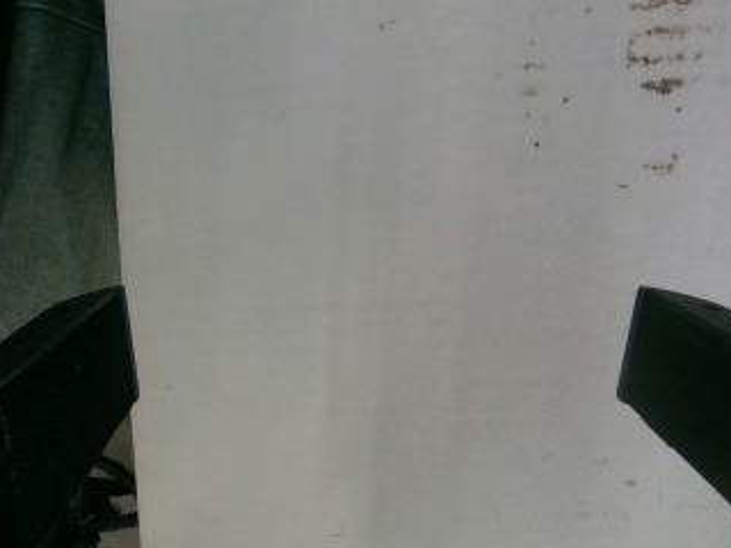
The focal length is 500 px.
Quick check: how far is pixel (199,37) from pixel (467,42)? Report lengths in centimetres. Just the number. 11.5
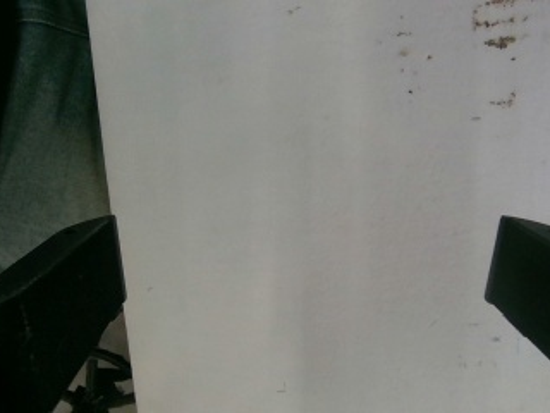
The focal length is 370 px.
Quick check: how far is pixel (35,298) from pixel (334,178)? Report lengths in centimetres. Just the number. 18.0
